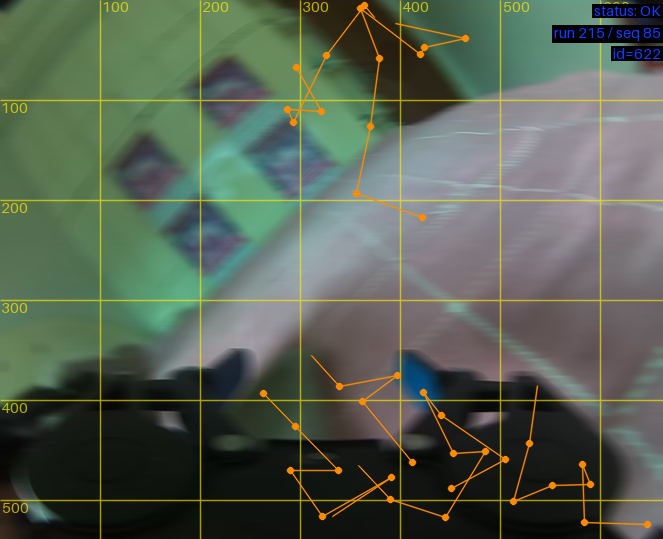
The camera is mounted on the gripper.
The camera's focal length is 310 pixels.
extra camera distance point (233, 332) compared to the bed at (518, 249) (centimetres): 45.5
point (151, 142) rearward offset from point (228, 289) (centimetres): 48.9
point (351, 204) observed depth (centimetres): 80.3
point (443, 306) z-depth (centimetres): 26.4
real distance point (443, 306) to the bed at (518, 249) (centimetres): 9.1
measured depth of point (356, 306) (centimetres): 38.9
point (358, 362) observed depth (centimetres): 29.3
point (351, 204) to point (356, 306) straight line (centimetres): 47.8
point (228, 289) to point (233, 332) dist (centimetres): 51.9
